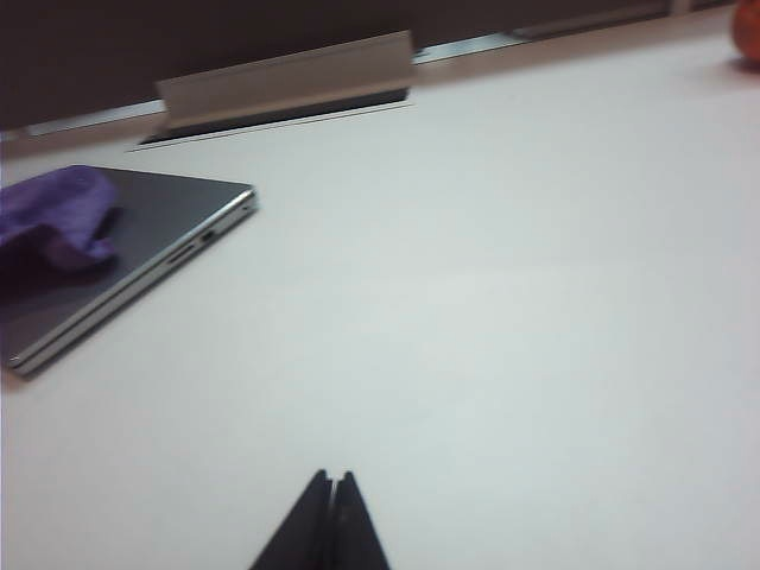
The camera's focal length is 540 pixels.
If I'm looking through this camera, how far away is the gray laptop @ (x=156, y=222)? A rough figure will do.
about 18 in
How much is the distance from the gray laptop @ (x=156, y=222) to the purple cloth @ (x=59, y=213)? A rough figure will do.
about 3 in
